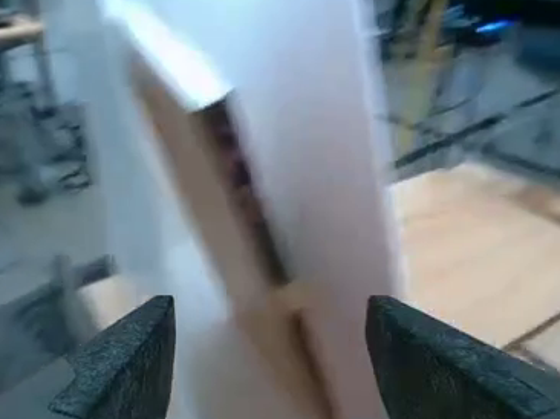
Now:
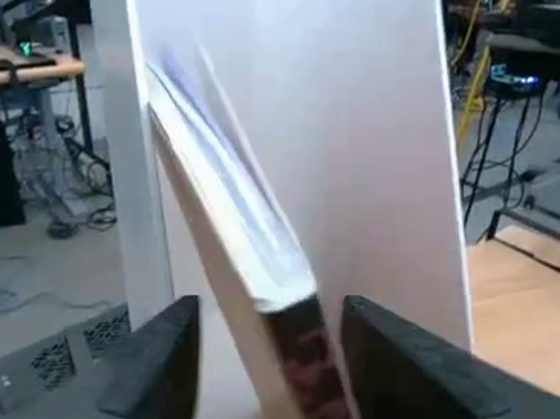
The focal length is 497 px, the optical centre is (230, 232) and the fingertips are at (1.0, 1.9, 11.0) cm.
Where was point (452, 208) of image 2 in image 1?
[365, 121]
